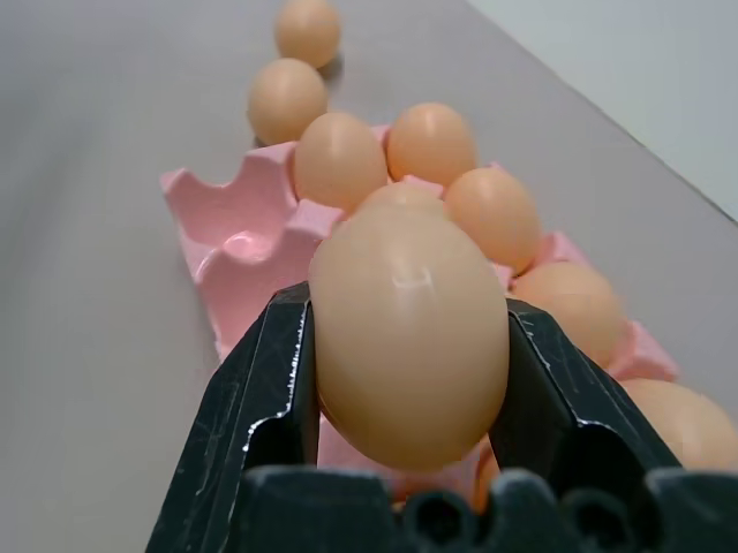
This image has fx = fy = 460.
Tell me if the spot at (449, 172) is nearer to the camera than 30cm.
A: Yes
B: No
A
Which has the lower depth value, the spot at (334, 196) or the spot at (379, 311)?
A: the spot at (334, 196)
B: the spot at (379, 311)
B
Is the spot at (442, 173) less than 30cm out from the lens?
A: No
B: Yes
B
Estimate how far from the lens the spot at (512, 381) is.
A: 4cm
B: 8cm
B
